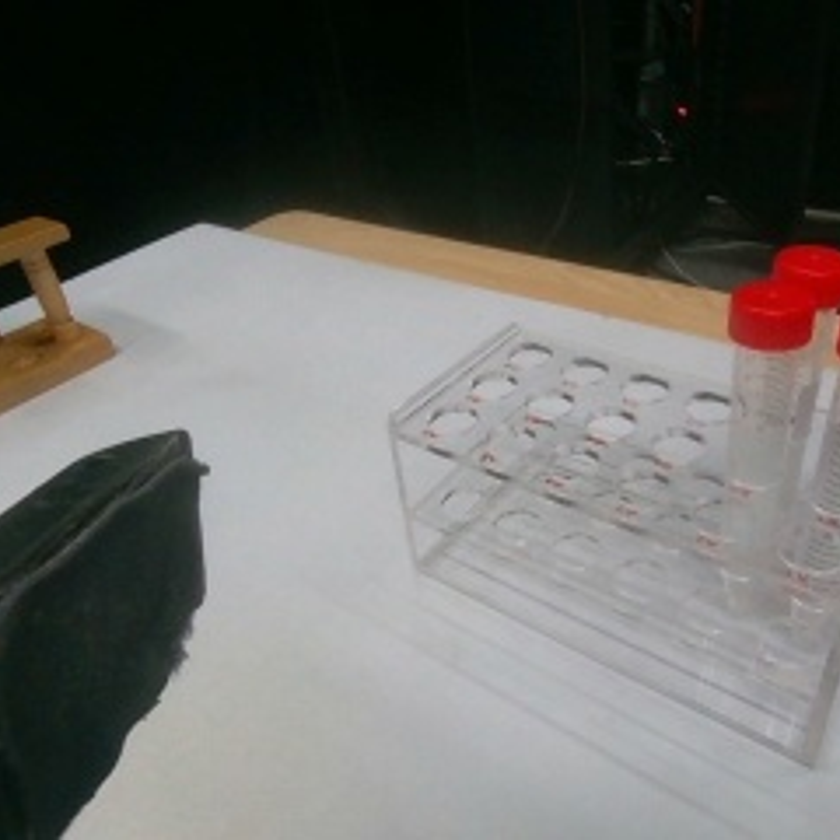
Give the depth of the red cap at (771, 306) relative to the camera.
about 18.9 cm
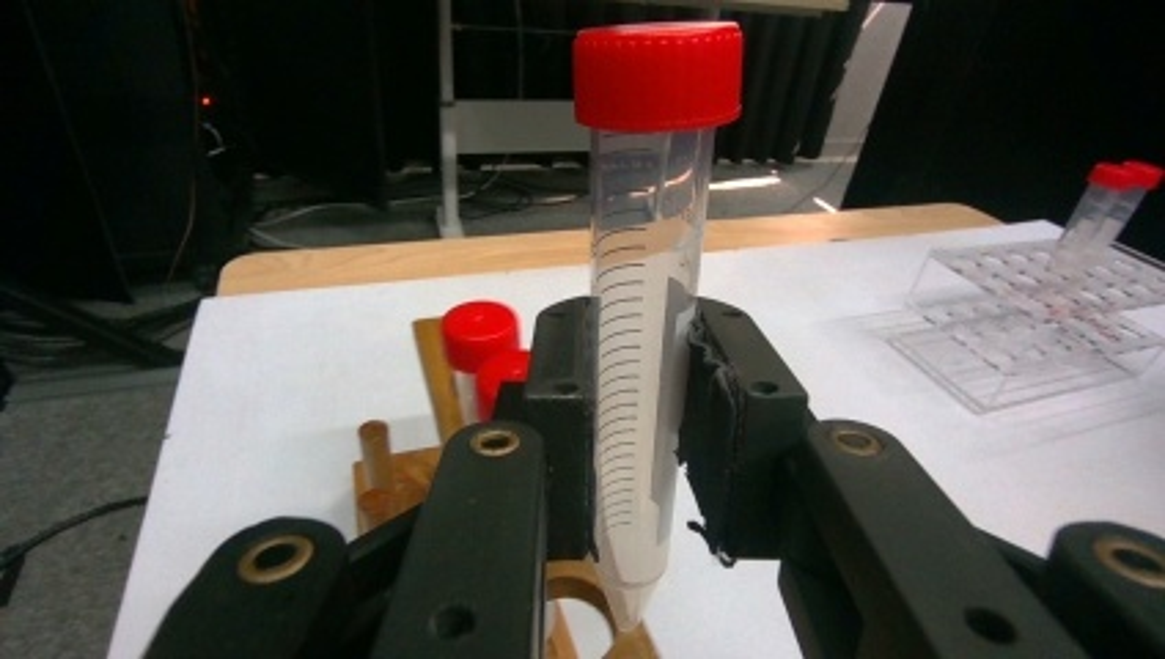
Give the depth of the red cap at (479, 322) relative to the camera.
about 15.7 cm
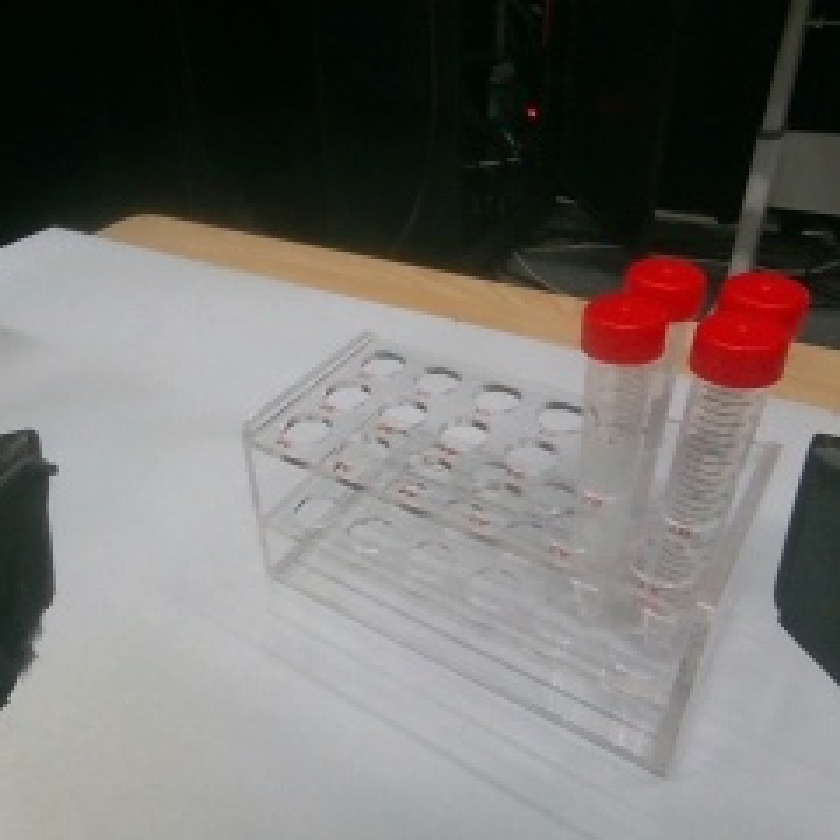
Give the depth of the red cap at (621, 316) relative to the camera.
about 19.2 cm
